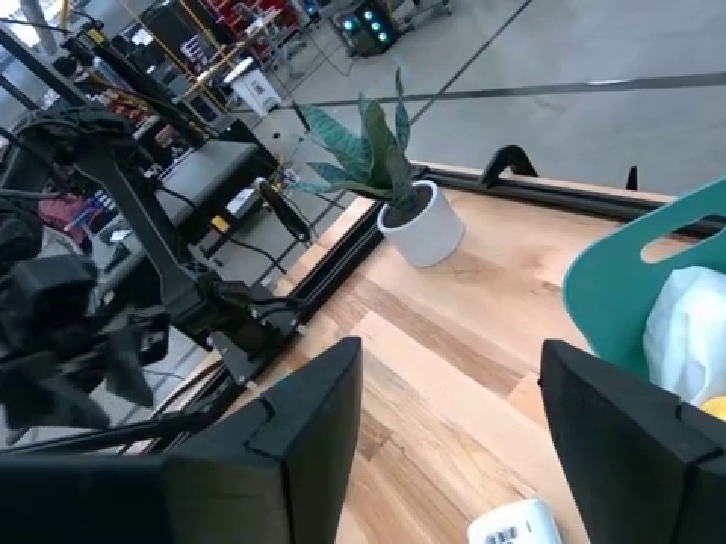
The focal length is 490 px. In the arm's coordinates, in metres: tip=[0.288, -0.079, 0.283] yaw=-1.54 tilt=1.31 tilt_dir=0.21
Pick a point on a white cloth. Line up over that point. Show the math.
White cloth: at (720, 322)
Where the gripper would land: below the image
Gap right in the image ≈ 0.082 m
Gap up in the image ≈ 0.150 m
Image right, in the arm's axes = (cos(yaw), sin(yaw)) = (cos(-1.54), sin(-1.54)) = (0.031, -1.000)
Image up, in the arm's axes = (-sin(yaw), cos(yaw)) = (1.000, 0.031)
Move = gap right * image right + gap up * image up = 0.082 * (0.031, -1.000) + 0.150 * (1.000, 0.031) = (0.153, -0.077) m
New position = tip + move = (0.288, -0.079) + (0.153, -0.077) = (0.441, -0.156) m
Distance to move = sqrt(0.153^2 + (-0.077)^2) = 0.171 m
Lined up to begin with (within 0.02 m)? 0.171 >= 0.02, so no
